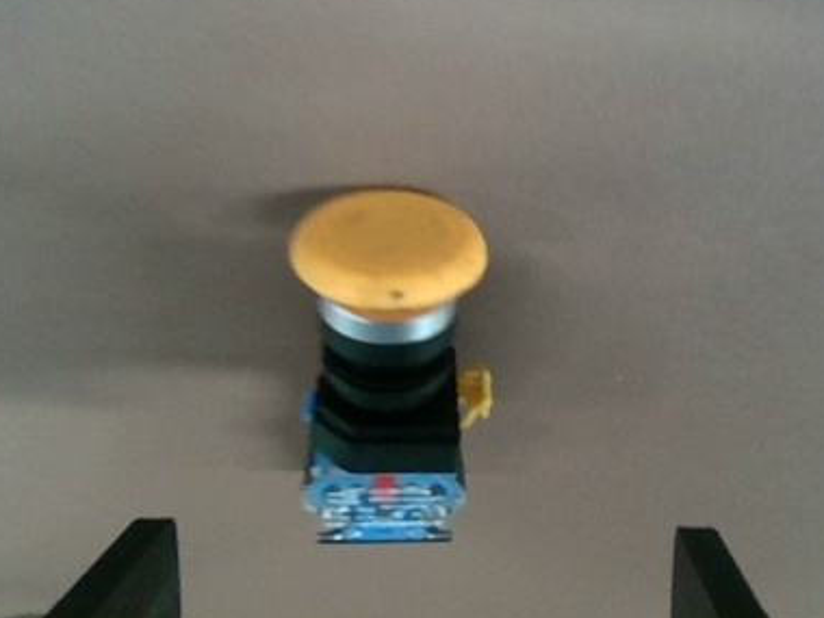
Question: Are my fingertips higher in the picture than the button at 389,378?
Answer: No.

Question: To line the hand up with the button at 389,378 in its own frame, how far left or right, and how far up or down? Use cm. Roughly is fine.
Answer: The gripper should go 1 cm to the left and 4 cm up.

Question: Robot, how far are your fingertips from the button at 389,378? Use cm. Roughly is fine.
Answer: Estimated at 4 cm.

